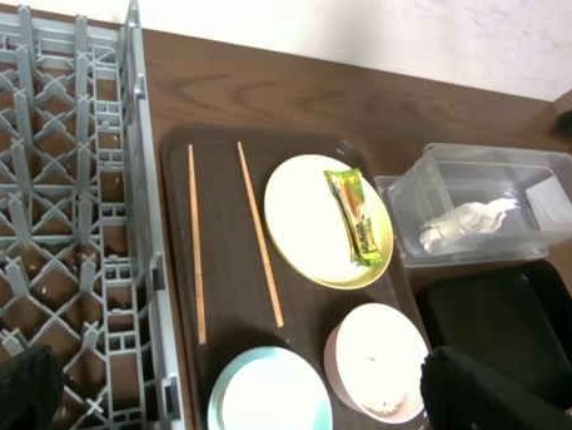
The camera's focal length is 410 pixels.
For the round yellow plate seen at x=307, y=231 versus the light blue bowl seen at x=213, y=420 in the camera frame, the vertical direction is up.
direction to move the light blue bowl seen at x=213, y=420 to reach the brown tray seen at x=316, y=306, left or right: right
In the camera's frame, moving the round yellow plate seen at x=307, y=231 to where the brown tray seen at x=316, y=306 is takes 0.4 cm right, 8.7 cm down and 3.8 cm back.
